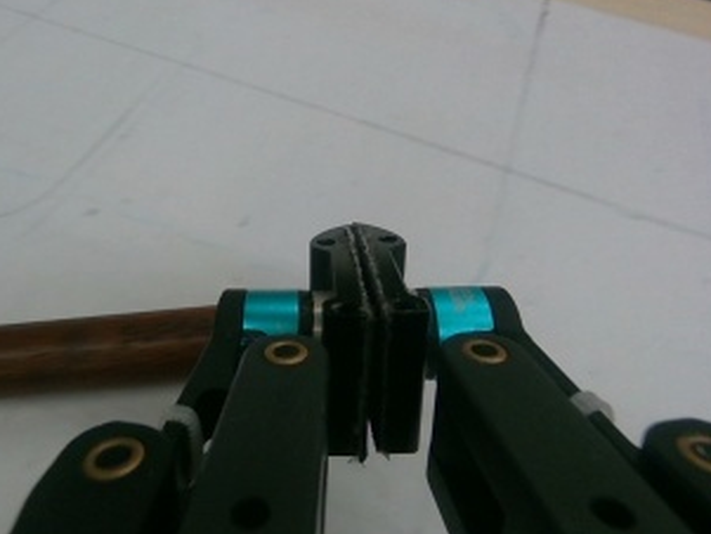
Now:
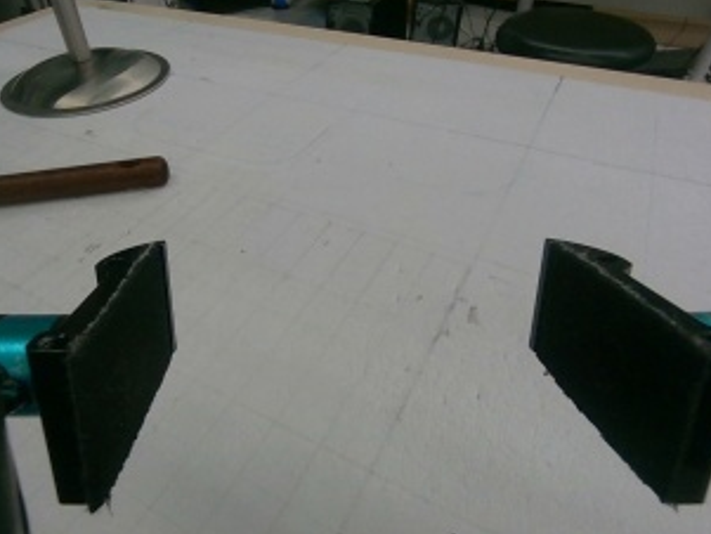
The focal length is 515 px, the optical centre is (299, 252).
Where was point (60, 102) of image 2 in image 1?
out of view
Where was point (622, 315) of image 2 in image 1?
on the gripper
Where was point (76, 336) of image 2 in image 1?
on the gripper
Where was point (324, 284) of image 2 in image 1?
out of view
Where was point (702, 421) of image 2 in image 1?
on the gripper
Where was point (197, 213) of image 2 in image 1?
out of view
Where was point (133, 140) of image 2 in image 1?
out of view
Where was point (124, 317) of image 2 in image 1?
on the gripper
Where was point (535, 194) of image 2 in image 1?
[525, 312]
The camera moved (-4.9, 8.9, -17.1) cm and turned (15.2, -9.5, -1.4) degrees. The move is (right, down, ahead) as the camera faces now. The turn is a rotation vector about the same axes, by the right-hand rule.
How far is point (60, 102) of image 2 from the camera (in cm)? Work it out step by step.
In image 1: out of view, so can't triangulate
Depth ≈ 41.6 cm
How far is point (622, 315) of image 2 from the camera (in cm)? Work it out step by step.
In image 1: it moves with the camera, so can't triangulate
Depth ≈ 7.7 cm
